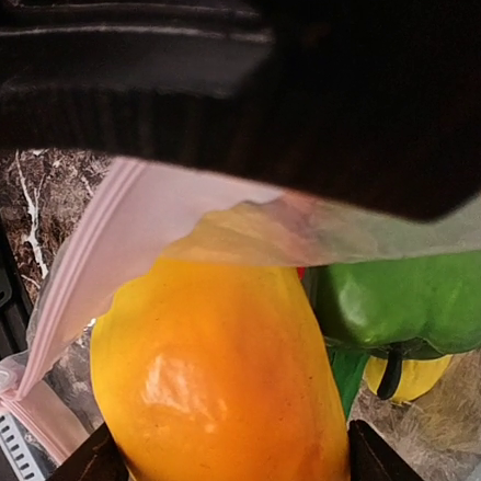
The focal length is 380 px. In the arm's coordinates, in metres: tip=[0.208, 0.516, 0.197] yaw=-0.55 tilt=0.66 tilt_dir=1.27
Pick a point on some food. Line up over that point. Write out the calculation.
Food: at (215, 386)
Where the gripper would land: (236, 439)
Offset right in the picture ≈ 0.001 m
Offset up in the picture ≈ 0.021 m
Picture right, in the arm's axes = (cos(yaw), sin(yaw)) = (cos(-0.55), sin(-0.55)) = (0.853, -0.523)
Picture up, in the arm's axes = (-sin(yaw), cos(yaw)) = (0.523, 0.853)
Move = offset right · picture right + offset up · picture up = 0.001 · (0.853, -0.523) + 0.021 · (0.523, 0.853) = (0.012, 0.017) m
Goal = tip + move = (0.208, 0.516) + (0.012, 0.017) = (0.220, 0.533) m
Distance to move = √(0.012² + 0.017²) = 0.021 m
Already lined up (within 0.02 m)? 0.021 ≥ 0.02, so no
